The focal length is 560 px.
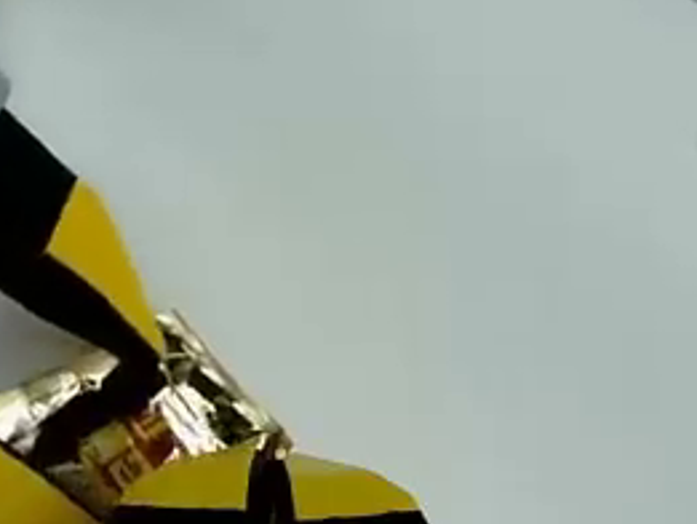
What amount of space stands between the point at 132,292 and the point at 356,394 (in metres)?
0.06

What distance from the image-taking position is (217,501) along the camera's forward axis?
0.09m

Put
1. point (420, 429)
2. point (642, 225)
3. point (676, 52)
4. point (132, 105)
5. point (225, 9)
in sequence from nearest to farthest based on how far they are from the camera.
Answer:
1. point (420, 429)
2. point (132, 105)
3. point (642, 225)
4. point (225, 9)
5. point (676, 52)

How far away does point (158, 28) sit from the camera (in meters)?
0.25

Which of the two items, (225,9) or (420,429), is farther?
(225,9)

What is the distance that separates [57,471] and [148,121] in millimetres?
137

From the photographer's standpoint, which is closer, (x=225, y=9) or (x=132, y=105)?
(x=132, y=105)

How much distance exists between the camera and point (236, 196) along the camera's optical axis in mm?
186

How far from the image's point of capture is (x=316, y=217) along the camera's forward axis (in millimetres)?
188

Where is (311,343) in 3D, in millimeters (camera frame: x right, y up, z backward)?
(-10, -22, -155)

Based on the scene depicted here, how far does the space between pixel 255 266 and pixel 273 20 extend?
0.569 ft

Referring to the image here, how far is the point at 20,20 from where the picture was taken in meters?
0.23

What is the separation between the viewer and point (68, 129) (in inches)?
7.36

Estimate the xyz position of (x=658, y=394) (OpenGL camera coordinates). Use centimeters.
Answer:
(10.8, -4.7, -17.2)

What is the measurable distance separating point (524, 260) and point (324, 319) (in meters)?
0.08

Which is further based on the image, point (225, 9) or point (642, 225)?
point (225, 9)

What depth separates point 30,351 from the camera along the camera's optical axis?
5.07 inches

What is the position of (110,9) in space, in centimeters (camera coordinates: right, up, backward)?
(-12.2, 13.1, -25.5)

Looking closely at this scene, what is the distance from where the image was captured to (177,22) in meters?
0.26

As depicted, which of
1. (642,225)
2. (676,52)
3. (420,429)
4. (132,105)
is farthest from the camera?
(676,52)

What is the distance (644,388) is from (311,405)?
0.377 feet

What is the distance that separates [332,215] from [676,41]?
1.675ft

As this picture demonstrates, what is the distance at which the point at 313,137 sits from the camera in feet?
0.71
